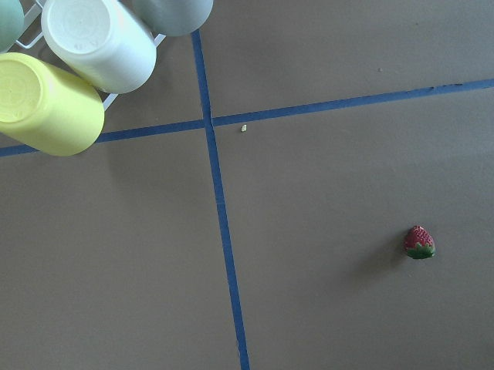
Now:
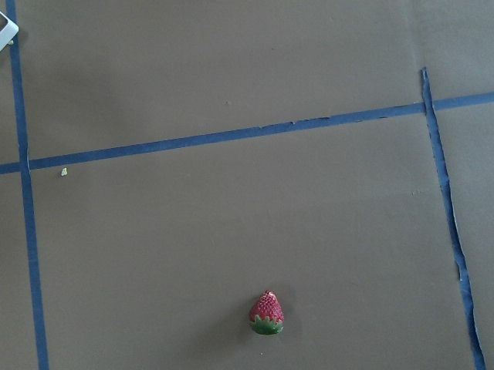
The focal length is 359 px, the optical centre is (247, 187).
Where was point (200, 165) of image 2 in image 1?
[358, 123]
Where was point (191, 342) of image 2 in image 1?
[353, 267]
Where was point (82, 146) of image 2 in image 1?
[258, 106]
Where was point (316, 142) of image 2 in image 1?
[453, 105]
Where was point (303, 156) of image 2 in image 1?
[442, 116]
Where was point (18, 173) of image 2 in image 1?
[203, 129]
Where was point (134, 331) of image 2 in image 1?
[307, 260]
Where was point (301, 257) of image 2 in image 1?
[441, 199]
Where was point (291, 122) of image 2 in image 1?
[432, 87]
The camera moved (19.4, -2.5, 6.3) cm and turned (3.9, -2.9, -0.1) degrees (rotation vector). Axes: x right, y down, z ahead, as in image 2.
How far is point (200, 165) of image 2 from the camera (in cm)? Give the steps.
In image 1: (358, 123)
Lens distortion: small
Corrected for the turn = (358, 123) rotated by (-3.9, 2.9, 0.1) degrees = (377, 147)
Disparity in x = 377 - 200 = 177 px
Pixels from centre = 377 - 247 = 130 px
Depth = (focal length * move right - pixels from centre * move ahead) / disparity = (359 * 19.4 - 130 * 6.3) / 177 = (6964.6 - 819) / 177 = 6145.6 / 177 = 34.7 cm
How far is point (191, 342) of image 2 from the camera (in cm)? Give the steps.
In image 1: (353, 267)
Lens distortion: small
Corrected for the turn = (353, 267) rotated by (-3.9, 2.9, 0.1) degrees = (375, 295)
Disparity in x = 375 - 191 = 184 px
Pixels from centre = 375 - 247 = 128 px
Depth = (focal length * move right - pixels from centre * move ahead) / disparity = (359 * 19.4 - 128 * 6.3) / 184 = (6964.6 - 806.4) / 184 = 6158.2 / 184 = 33.5 cm
